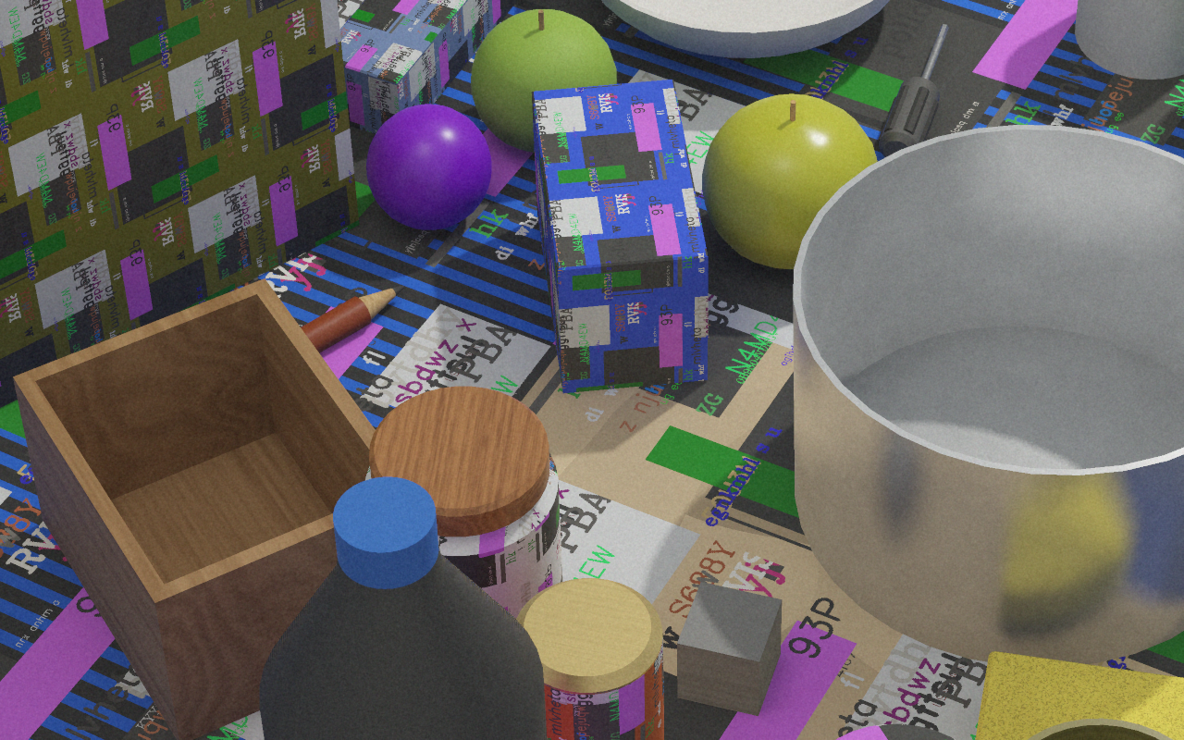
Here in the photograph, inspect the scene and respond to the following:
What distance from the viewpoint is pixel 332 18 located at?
142.7cm

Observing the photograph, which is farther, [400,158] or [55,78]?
[400,158]

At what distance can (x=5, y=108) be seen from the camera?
4.393 feet

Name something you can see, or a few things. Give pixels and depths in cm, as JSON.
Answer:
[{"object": "box", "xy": [621, 236], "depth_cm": 139.5}, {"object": "bin", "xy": [196, 490], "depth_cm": 139.5}]

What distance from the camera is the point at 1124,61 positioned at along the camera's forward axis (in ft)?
5.155

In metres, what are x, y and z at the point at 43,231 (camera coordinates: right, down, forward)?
(-0.231, -0.058, 1.392)

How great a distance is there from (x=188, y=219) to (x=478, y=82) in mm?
161

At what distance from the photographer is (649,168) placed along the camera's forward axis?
4.674ft

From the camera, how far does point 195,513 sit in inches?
54.55

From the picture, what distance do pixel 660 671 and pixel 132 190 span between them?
0.374 metres

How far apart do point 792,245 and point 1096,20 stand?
223mm

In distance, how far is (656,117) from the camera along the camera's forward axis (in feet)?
4.753

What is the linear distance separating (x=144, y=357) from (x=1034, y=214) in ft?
1.245

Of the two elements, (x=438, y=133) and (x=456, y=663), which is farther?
(x=438, y=133)

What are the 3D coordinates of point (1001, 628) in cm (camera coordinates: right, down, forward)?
(16.1, 10.2, 130.6)

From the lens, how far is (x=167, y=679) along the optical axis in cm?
127.5

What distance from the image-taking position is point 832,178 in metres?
1.439

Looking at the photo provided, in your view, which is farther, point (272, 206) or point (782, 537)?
point (272, 206)
